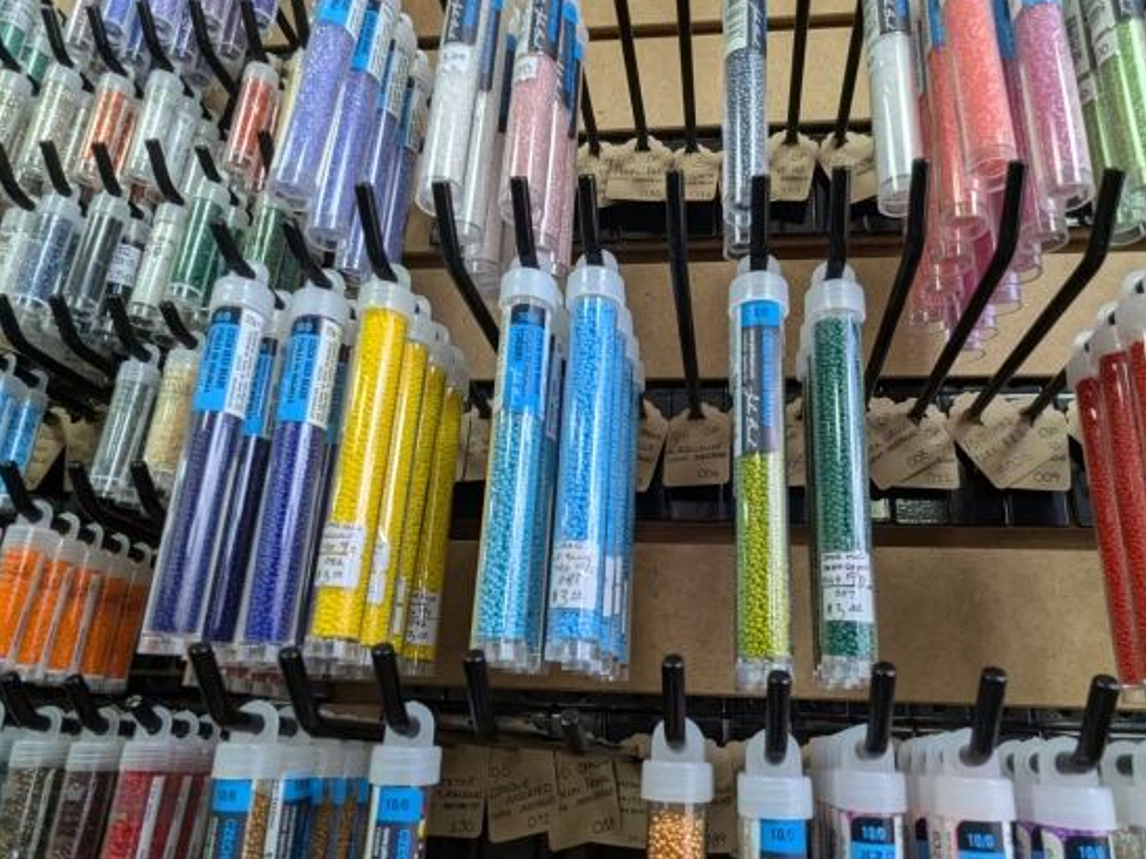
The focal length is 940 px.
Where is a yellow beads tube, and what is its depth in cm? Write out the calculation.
Position in the image: (357, 472)
Opposite edges: (327, 661), (390, 283)
Size in pixels = √((390 - 327)² + (661 - 283)²) = 383 px
Physical size ≈ 13.5 cm
Depth = focal length × physical size / size in pixels = 940 × 13.5 / 383 = 33.1 cm
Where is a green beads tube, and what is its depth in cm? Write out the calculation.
Position in the image: (761, 472)
Opposite edges: (744, 258), (761, 686)
Size in pixels = √((761 - 744)² + (686 - 258)²) = 428 px
Physical size ≈ 14.6 cm
Depth = focal length × physical size / size in pixels = 940 × 14.6 / 428 = 32.1 cm
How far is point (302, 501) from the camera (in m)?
0.34
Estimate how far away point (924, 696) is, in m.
0.42
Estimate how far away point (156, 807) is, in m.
0.37
